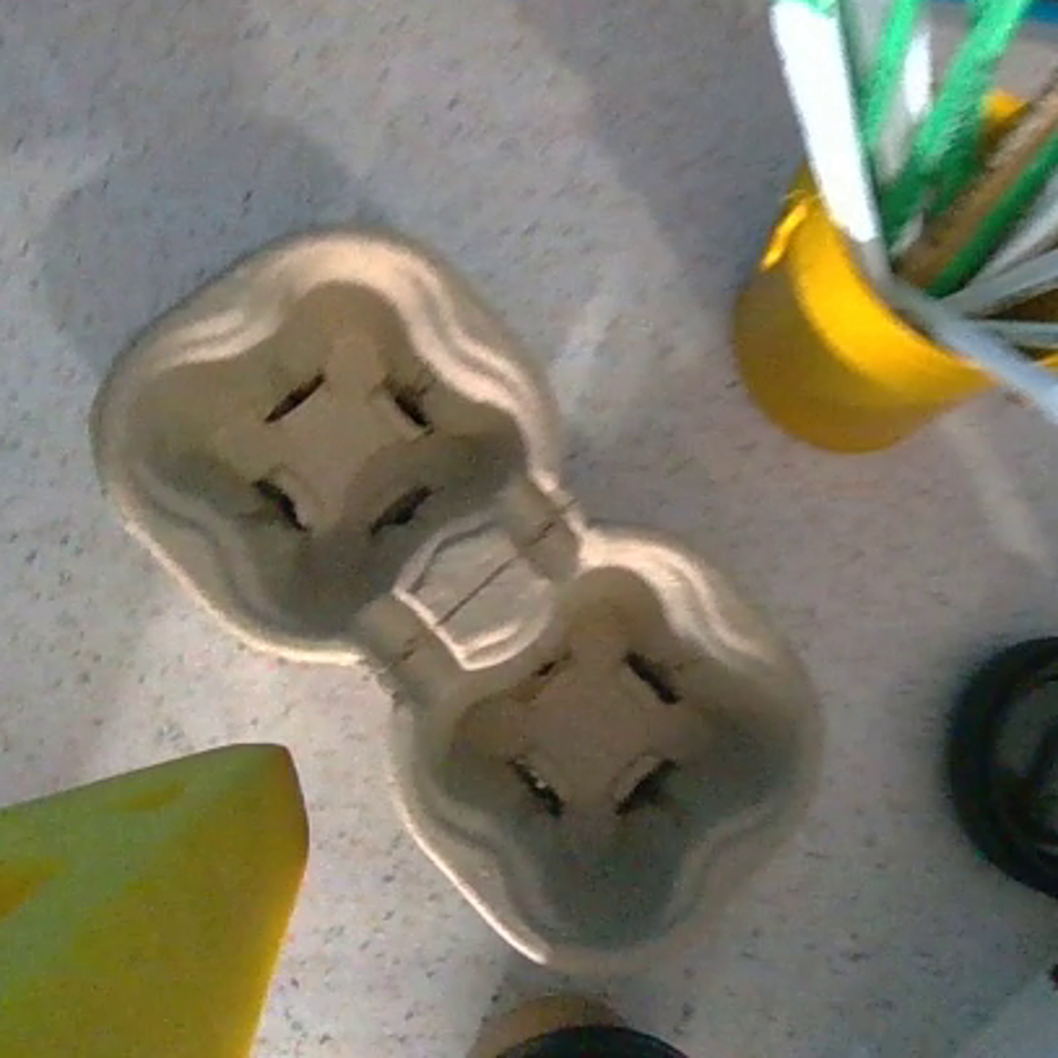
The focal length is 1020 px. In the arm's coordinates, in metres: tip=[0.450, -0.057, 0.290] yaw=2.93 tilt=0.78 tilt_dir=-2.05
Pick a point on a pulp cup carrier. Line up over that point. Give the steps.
Pulp cup carrier: pixel (451, 567)
Spot straight below the gripper: (514, 744)
Offset right in the picture ≈ -0.022 m
Offset up in the picture ≈ 0.045 m
Picture right, in the arm's axes = (cos(yaw), sin(yaw)) = (cos(2.93), sin(2.93)) = (-0.978, 0.210)
Picture up, in the arm's axes = (-sin(yaw), cos(yaw)) = (-0.210, -0.978)
Move = offset right × picture right + offset up × picture up = -0.022 × (-0.978, 0.210) + 0.045 × (-0.210, -0.978) = (0.012, -0.049) m
New position = tip + move = (0.450, -0.057) + (0.012, -0.049) = (0.462, -0.106) m
Length of the move = √(0.012² + (-0.049)²) = 0.050 m
Lined up to begin with (within 0.02 m)? 0.050 ≥ 0.02, so no
